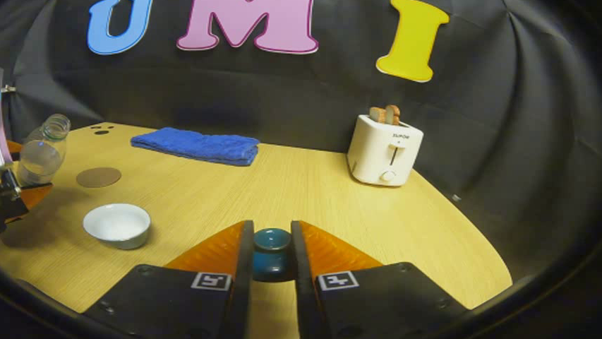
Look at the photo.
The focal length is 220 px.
The dark teal lid at [270, 244] to the surface at [208, 250], how far? Roughly is fine.
4 centimeters
The surface at [389, 33] to the surface at [413, 223], how far? Roughly is fine.
50 centimeters
The surface at [447, 118] to the surface at [403, 200], how far? Roughly is fine.
39 centimeters
The surface at [287, 138] to the surface at [197, 224], how far? Roughly is fine.
41 centimeters
